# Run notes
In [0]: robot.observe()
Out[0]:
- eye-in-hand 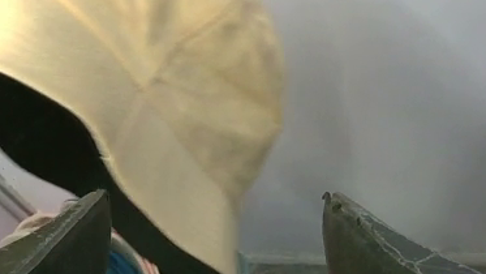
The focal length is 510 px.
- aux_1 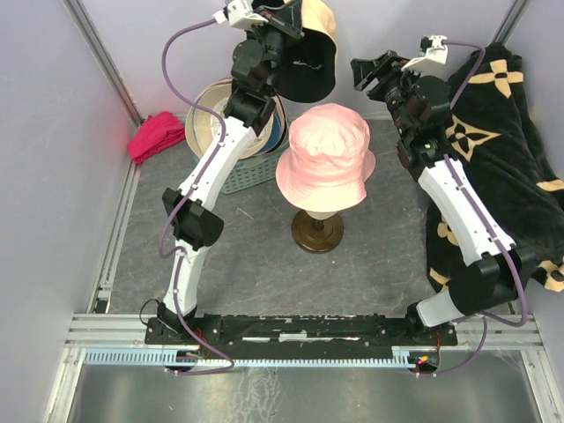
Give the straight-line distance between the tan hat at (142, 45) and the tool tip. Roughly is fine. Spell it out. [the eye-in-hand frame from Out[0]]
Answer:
One hundred twenty-five millimetres.
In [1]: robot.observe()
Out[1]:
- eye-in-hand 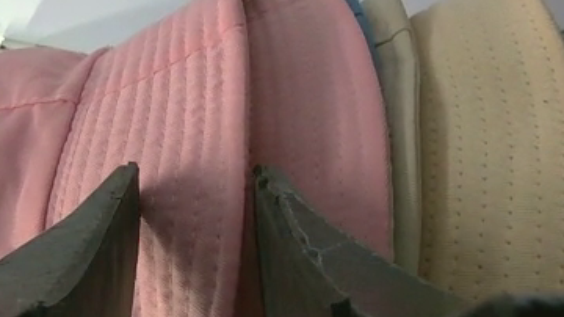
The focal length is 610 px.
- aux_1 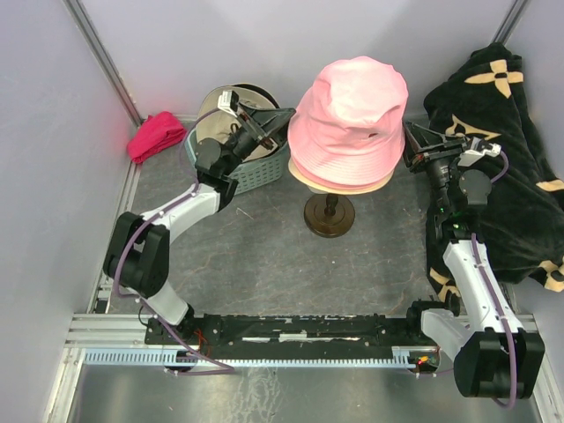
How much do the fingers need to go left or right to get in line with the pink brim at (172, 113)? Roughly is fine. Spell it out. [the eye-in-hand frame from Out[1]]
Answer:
Left six millimetres.
